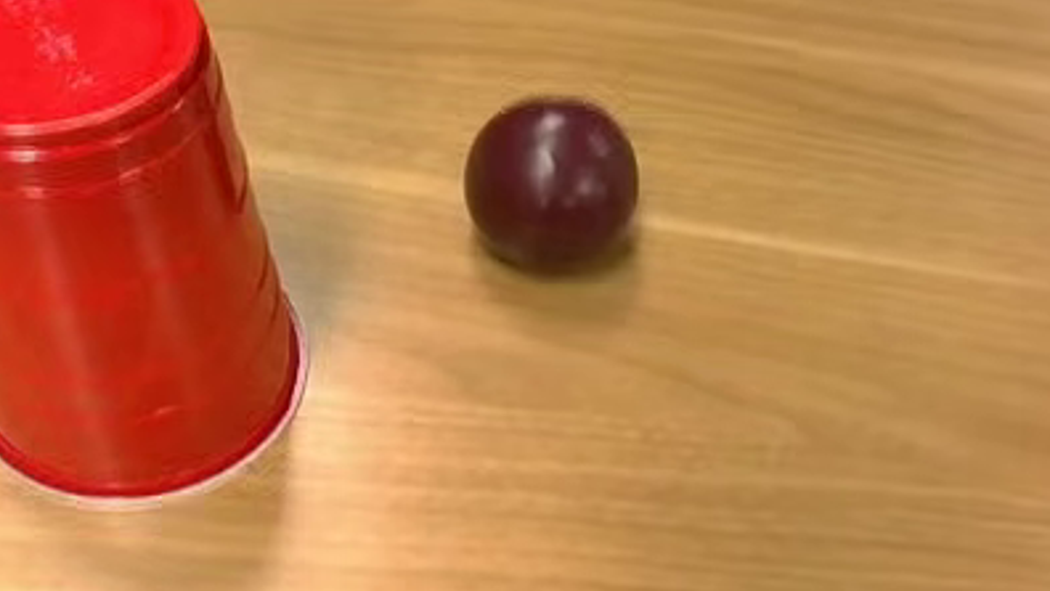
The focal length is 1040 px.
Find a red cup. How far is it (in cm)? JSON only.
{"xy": [131, 345], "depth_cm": 23.6}
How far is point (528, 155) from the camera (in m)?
0.305
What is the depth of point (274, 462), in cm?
28.4
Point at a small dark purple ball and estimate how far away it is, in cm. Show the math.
Pixel: (550, 170)
Edges: (465, 185), (637, 185)
Apparent span = 637 - 465 = 172 px
Real span ≈ 5.2 cm
Distance = focal length * real span / apparent span = 1040 * 5.2 / 172 = 31.4 cm
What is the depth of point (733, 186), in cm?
36.3
